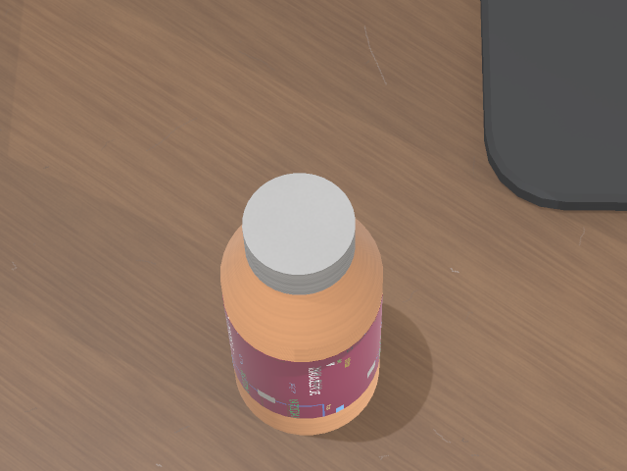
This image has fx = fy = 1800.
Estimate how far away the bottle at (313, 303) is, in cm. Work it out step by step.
Actual span ~ 4.4 cm
Endpoints: (223, 303), (381, 303)
Span in pixels = 381 - 223 = 158 px
Distance = focal length * actual span / span in pixels = 1800 * 4.4 / 158 = 50.1 cm
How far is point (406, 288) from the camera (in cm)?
57.9
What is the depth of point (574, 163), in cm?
58.7
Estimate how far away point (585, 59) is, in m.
0.604
